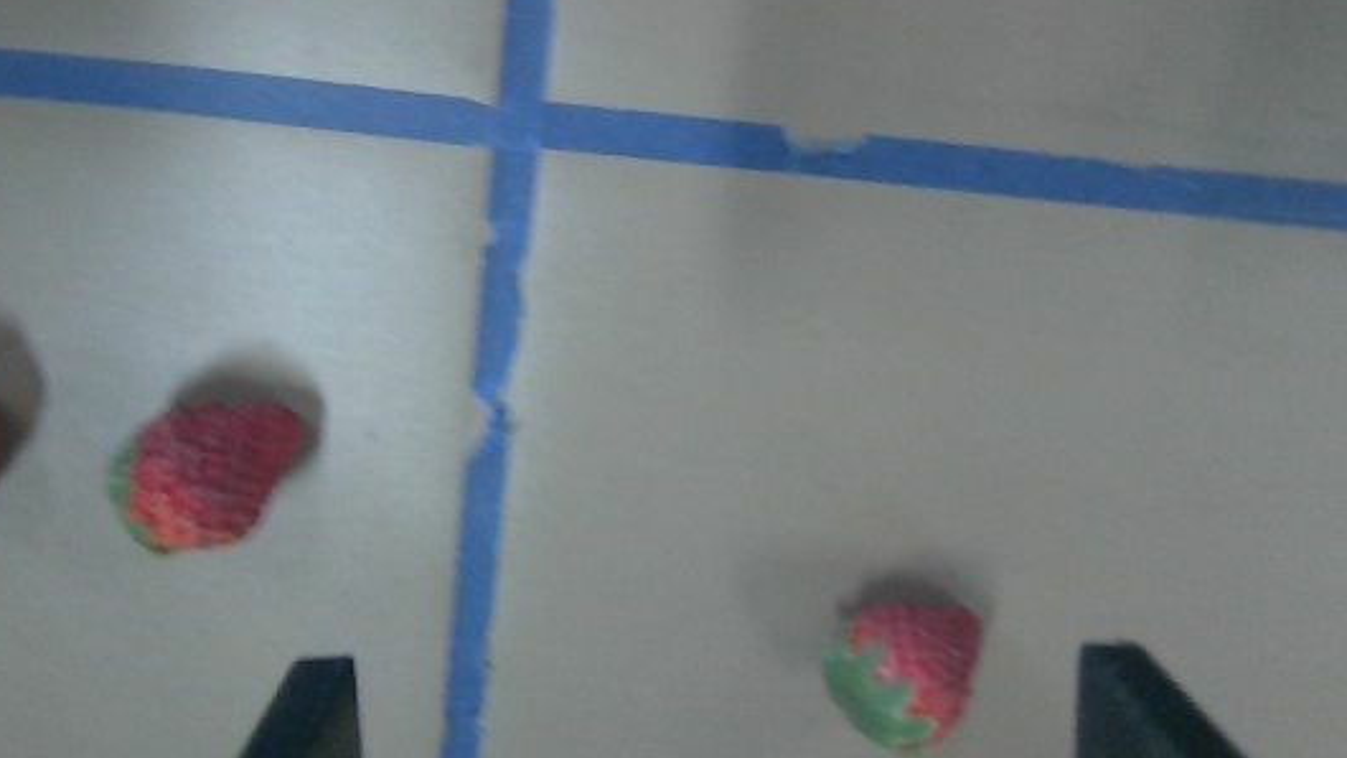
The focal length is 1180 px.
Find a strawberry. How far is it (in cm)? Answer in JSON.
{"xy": [903, 657], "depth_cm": 25.0}
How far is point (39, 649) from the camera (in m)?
0.282
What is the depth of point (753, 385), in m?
0.256
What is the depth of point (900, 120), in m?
0.237
